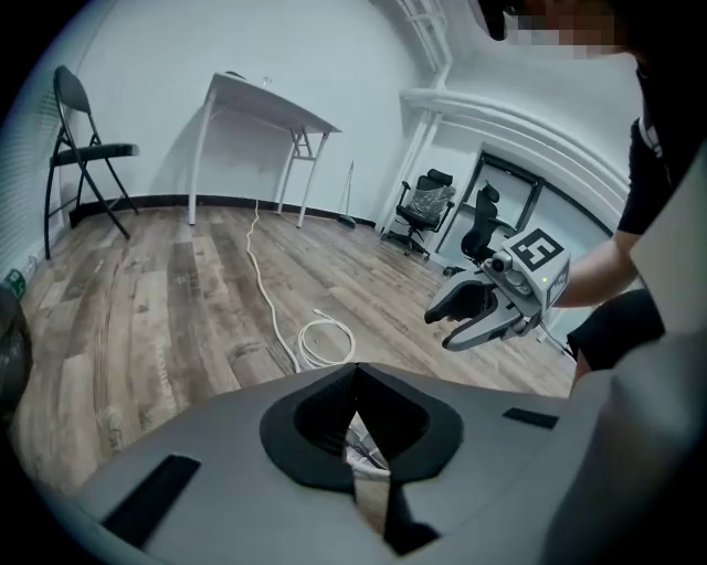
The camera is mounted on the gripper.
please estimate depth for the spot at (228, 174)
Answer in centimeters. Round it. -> ~97 cm
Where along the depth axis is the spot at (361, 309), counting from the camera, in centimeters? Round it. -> ~61 cm
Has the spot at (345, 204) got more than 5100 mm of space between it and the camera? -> nope
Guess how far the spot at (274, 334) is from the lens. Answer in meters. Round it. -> ~0.38 m
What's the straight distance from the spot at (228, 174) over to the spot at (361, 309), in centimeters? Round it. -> ~140 cm
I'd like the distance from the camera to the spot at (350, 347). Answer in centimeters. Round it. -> ~44 cm
